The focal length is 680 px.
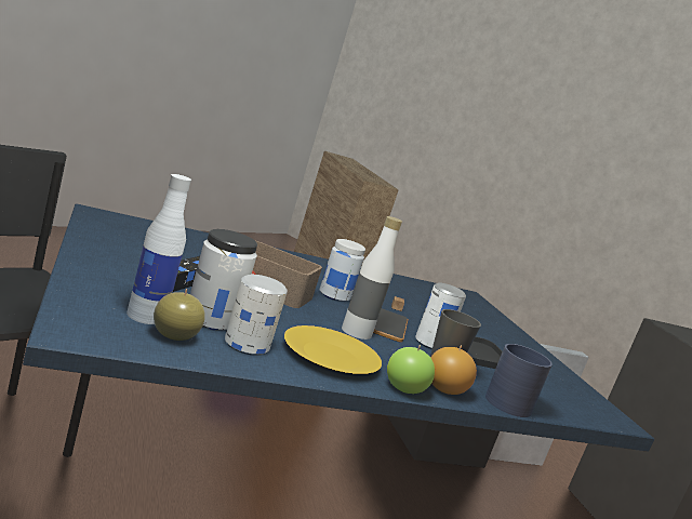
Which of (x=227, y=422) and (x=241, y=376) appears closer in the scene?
(x=241, y=376)

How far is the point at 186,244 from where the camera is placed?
1.503 metres

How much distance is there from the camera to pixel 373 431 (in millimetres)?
2850

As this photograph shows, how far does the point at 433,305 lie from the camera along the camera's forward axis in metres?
1.331

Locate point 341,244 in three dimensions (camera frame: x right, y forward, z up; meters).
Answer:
(-0.010, 1.424, 0.030)

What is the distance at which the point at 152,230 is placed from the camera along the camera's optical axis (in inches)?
40.27

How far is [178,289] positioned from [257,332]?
0.822 ft

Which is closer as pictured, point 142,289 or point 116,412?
point 142,289

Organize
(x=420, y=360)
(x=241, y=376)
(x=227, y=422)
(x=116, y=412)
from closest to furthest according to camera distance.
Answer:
(x=241, y=376) < (x=420, y=360) < (x=116, y=412) < (x=227, y=422)

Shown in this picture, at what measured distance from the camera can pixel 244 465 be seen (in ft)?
7.667

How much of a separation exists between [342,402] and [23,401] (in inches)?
65.88

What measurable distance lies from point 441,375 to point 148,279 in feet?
1.615

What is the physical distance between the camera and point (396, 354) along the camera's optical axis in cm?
109.8

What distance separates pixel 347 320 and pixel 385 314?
0.580 ft

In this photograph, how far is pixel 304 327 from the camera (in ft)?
3.938

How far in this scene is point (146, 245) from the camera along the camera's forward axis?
1.029 meters

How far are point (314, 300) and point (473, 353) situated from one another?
34.3 cm

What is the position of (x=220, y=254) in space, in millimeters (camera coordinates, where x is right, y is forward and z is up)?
(-198, 1069, 8)

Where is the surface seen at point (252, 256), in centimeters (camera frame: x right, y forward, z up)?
(-15.1, 109.8, 0.4)

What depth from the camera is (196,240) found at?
155.7 centimetres

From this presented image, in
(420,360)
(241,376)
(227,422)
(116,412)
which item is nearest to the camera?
(241,376)

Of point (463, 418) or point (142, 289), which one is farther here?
point (463, 418)

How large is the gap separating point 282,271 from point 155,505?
107.3cm
